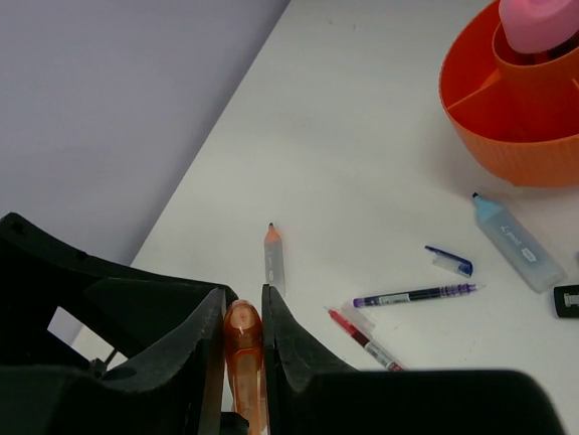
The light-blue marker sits three hundred fifteen millimetres from the camera.
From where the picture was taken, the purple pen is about three hundred forty-two millimetres away.
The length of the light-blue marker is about one hundred millimetres.
